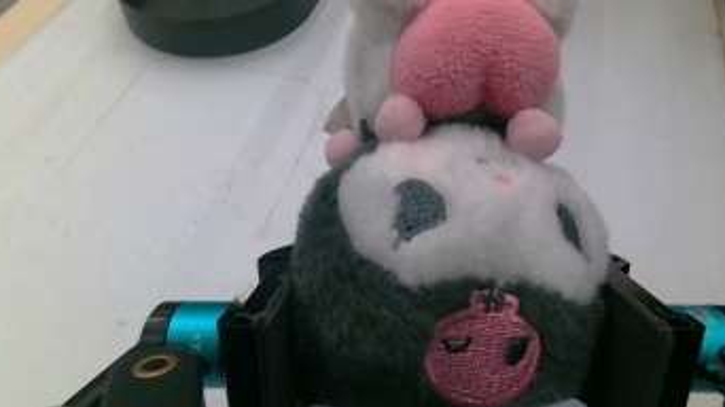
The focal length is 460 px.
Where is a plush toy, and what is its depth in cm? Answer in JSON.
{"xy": [452, 259], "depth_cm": 5.9}
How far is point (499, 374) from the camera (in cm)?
6.1
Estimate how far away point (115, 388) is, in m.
0.061
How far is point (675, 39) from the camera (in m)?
0.340
